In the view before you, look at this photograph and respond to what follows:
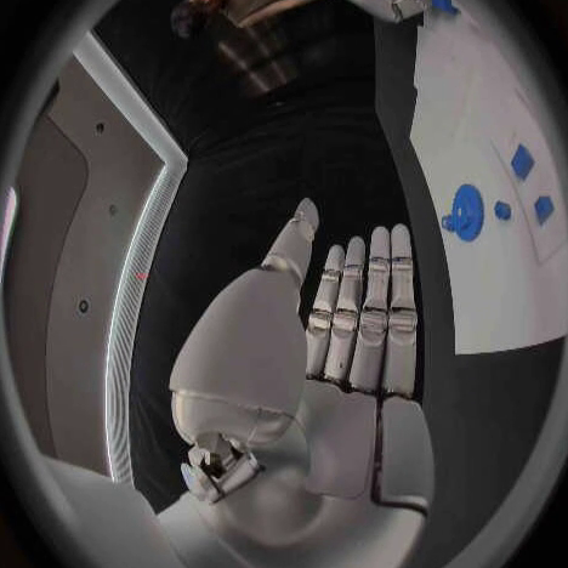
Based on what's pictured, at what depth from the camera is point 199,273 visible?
3.077 feet

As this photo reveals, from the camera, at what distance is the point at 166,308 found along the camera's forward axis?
3.349 ft

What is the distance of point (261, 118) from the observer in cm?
113.0

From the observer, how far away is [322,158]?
76.3 centimetres

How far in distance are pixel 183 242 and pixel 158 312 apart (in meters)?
0.49

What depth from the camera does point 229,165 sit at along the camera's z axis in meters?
1.16

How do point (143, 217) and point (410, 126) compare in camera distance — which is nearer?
point (410, 126)

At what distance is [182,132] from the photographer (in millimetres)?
1431

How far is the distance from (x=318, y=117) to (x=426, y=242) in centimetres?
108.9

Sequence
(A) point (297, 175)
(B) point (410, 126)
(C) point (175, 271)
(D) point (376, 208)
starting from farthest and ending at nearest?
(C) point (175, 271), (A) point (297, 175), (D) point (376, 208), (B) point (410, 126)

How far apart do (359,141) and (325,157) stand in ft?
0.66

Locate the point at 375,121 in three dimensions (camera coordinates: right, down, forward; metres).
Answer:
(0.522, -0.748, 0.680)

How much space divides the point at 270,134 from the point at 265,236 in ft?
2.52

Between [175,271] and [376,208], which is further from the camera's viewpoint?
[175,271]

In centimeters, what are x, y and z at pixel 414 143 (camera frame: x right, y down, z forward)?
(22.9, -19.9, 19.4)

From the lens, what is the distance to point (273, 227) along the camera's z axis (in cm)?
77.5

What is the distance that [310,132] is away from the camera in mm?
864

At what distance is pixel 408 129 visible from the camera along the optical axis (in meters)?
0.20

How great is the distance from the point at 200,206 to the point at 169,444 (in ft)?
4.51

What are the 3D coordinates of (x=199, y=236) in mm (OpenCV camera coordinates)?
(-594, -270, 1055)

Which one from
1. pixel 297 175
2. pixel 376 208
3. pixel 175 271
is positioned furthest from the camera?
pixel 175 271

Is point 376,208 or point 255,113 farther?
point 255,113

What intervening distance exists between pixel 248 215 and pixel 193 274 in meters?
0.47
